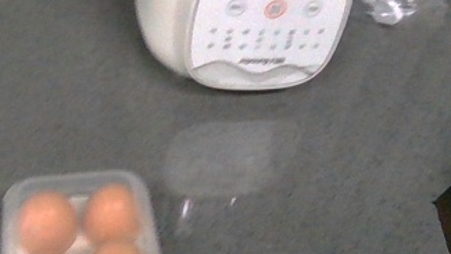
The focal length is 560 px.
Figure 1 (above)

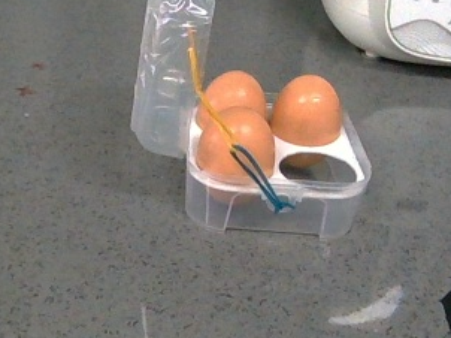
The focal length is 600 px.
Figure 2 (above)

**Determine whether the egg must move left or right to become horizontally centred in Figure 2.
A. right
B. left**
B.

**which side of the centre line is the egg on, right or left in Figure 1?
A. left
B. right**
A.

